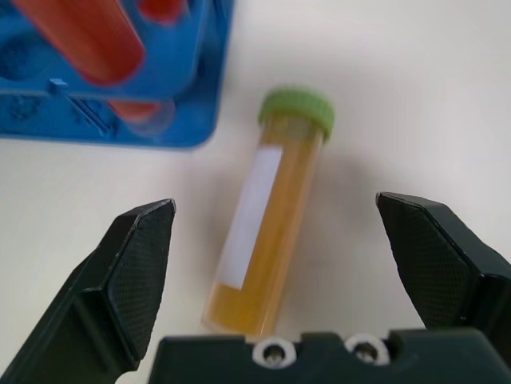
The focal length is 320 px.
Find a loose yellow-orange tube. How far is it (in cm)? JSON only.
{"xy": [268, 233], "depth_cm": 12.1}
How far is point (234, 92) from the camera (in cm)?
16.9
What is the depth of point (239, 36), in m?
0.179
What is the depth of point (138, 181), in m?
0.158
